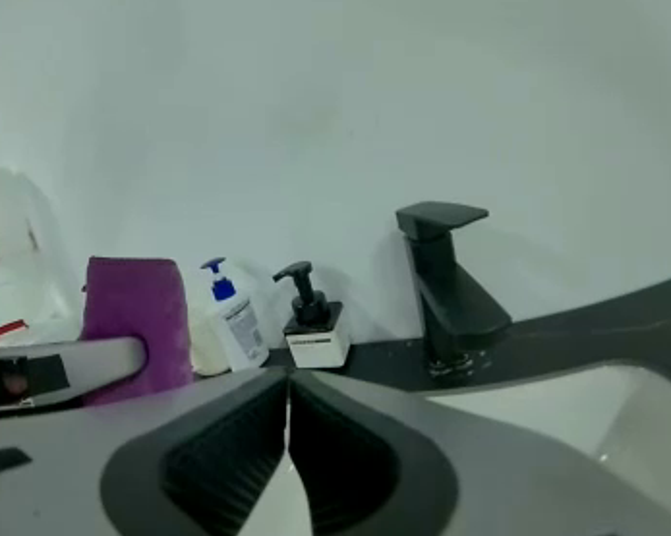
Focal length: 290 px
Camera-to-spot at pixel 356,223 range?
Answer:
I'd say 369 mm.
Please verify whether the lens is less than 800 mm from the spot at pixel 405,318. (yes/no)
Answer:
Yes.
Is the camera more than 110 mm away from the spot at pixel 289,0? (yes/no)
Answer:
Yes.
please estimate depth for the spot at pixel 269,109
Answer:
Around 332 mm.
Answer this for the image: the spot at pixel 511,74 closer to the camera than the spot at pixel 70,382? (yes/no)
Answer:
No.
Give me the depth of the spot at pixel 439,142.
Answer:
The camera is 312 mm from the spot at pixel 439,142.
Straight-line distance, the spot at pixel 289,0 to the spot at pixel 356,223?
Answer:
About 300 mm apart.
